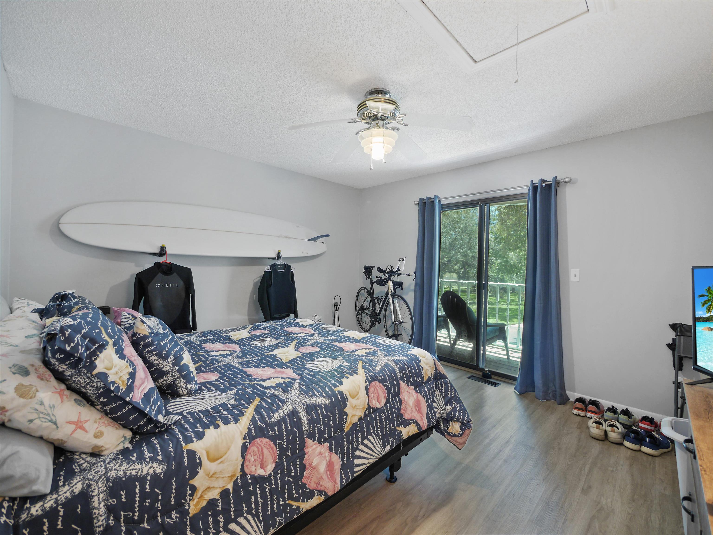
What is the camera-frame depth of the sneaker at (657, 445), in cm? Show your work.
Edges: (640, 447), (671, 447)
True size across the view ≈ 21.9 cm
Apparent size = 671 − 640 = 31 px
Focal length ≈ 290 px
Distance = focal length × true size / apparent size = 290 × 21.9 / 31 = 204.9 cm
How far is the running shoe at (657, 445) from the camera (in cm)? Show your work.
Edges: (640, 447), (671, 447)
True size across the view ≈ 21.9 cm
Apparent size = 671 − 640 = 31 px
Distance = focal length × true size / apparent size = 290 × 21.9 / 31 = 204.9 cm
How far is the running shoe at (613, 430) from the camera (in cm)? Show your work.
Edges: (615, 420), (615, 443)
True size across the view ≈ 17.4 cm
Apparent size = 443 − 420 = 23 px
Distance = focal length × true size / apparent size = 290 × 17.4 / 23 = 219.4 cm
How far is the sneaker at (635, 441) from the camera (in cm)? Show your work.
Edges: (637, 428), (630, 449)
True size across the view ≈ 15.5 cm
Apparent size = √((637 − 630)² + (449 − 428)²) = 22 px
Distance = focal length × true size / apparent size = 290 × 15.5 / 22 = 204.3 cm
